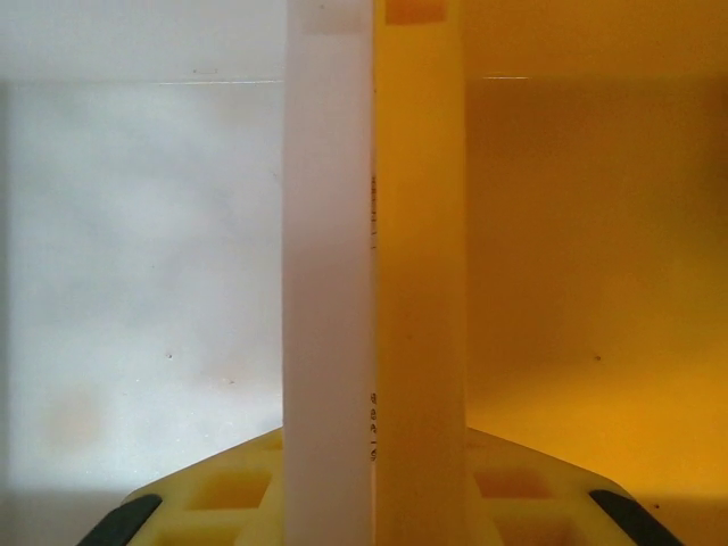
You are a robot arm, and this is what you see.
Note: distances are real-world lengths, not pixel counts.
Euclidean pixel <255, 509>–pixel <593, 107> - 12.6 cm
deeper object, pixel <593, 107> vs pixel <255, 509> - pixel <593, 107>
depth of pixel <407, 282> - 4.9 cm
